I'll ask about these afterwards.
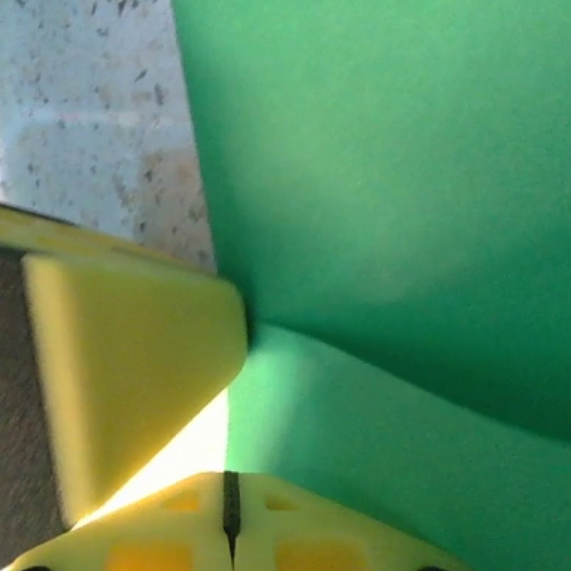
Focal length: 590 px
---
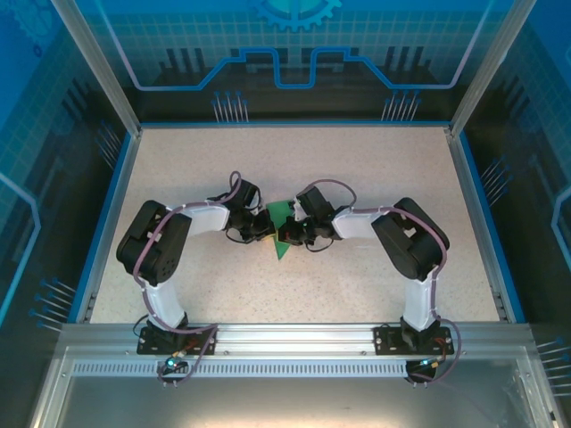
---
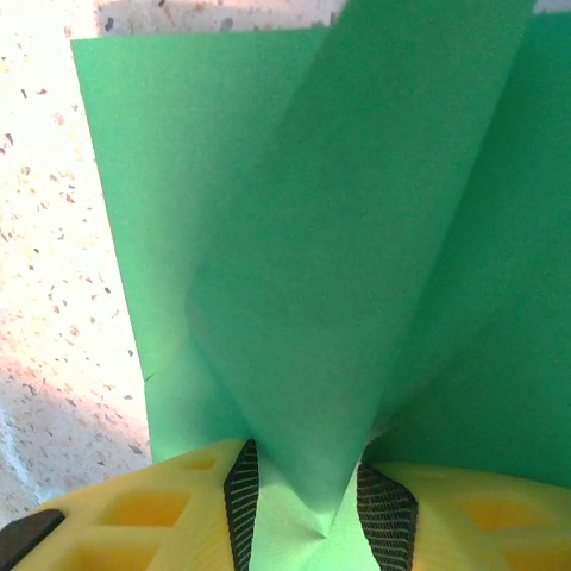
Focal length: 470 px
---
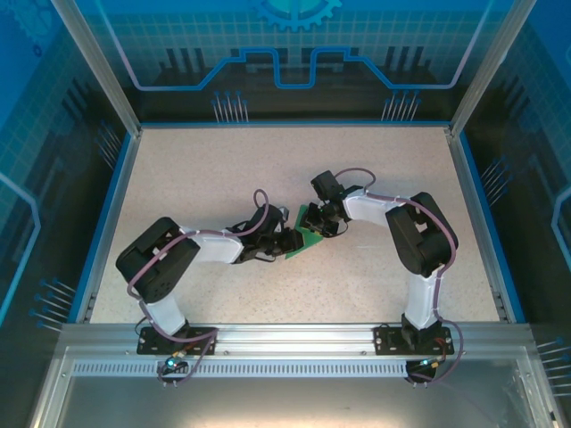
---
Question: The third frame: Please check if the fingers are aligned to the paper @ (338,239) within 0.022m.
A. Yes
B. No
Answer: B

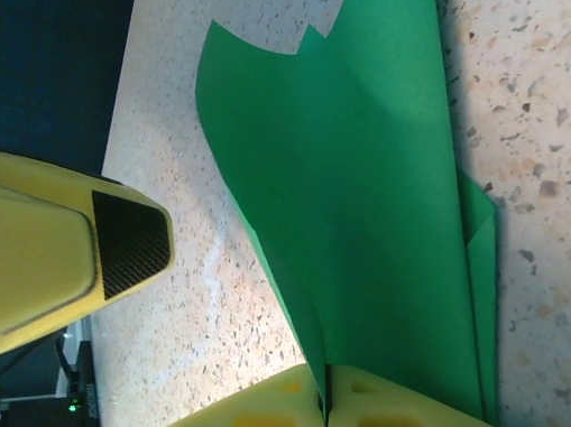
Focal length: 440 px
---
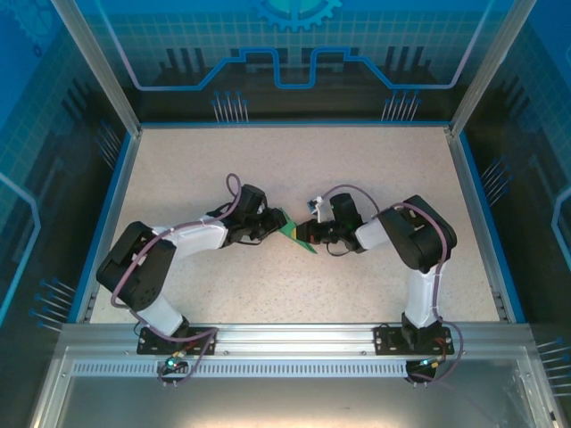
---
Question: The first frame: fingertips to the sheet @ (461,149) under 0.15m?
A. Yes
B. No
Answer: A

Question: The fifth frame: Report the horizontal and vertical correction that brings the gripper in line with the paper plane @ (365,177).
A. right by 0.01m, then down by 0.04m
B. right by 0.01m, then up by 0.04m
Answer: B

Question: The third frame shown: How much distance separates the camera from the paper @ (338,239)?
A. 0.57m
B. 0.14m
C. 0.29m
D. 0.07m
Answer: D

